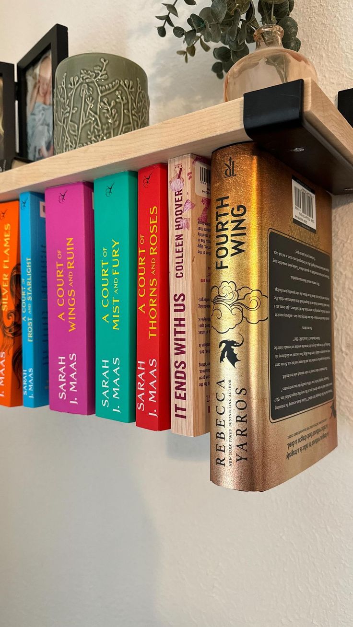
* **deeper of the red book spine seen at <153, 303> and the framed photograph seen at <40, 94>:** framed photograph
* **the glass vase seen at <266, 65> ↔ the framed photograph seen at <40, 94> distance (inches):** 14.6
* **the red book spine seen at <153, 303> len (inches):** 8.5
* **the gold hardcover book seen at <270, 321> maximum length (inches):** 9.8
